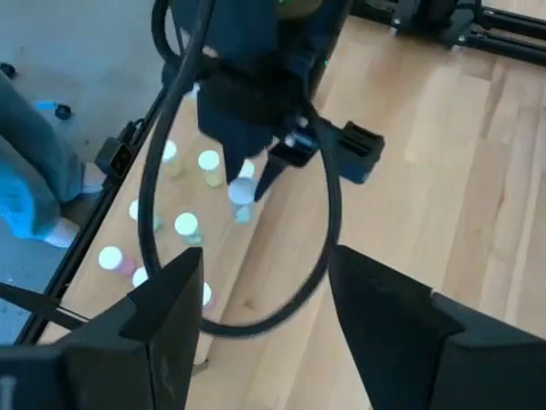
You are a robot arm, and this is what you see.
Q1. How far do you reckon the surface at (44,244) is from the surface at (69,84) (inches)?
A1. 30.6 in.

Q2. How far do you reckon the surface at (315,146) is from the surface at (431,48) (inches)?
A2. 19.8 in.

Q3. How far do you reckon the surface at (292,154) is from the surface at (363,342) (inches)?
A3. 8.1 in.

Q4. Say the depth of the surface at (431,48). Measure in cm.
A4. 65.8 cm.

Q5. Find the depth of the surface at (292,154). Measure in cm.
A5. 28.2 cm.

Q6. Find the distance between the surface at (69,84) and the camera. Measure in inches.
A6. 64.9 in.

